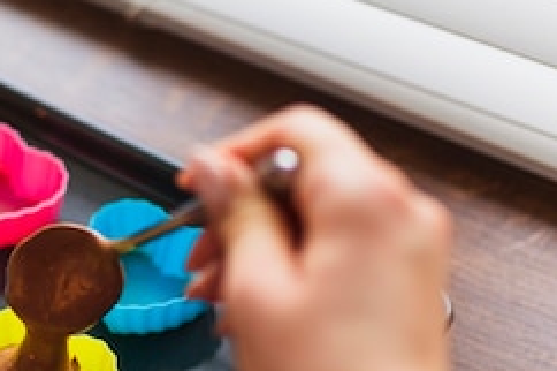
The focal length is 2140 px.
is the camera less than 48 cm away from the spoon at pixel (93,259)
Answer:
no
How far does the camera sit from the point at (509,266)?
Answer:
86.5 cm
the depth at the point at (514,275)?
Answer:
86.2 cm
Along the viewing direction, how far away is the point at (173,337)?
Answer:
84.2 cm
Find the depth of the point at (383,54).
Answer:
92.4 cm
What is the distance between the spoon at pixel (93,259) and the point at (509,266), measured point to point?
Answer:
18.6 cm
